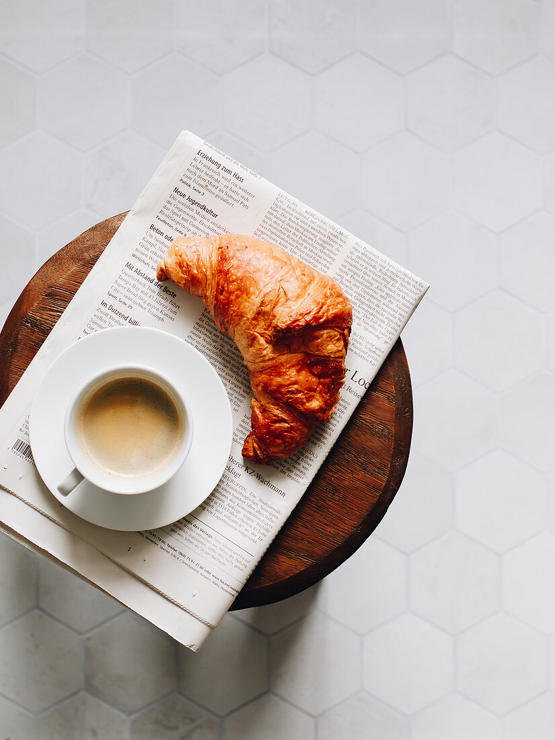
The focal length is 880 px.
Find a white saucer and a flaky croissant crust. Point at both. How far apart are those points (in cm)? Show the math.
White saucer: pixel (183, 379), depth ≈ 60.7 cm
Flaky croissant crust: pixel (270, 331), depth ≈ 59.3 cm
Gap across the image ≈ 6.8 cm
Depth gap = 60.7 − 59.3 = 1.4 cm
Total distance = √(gap across the image² + depth gap²) = √(6.8² + 1.4²) = 6.9 cm
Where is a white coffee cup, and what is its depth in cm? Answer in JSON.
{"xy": [134, 471], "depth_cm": 59.7}
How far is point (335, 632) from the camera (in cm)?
85.4
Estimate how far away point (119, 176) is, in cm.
87.1
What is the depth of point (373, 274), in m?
0.64
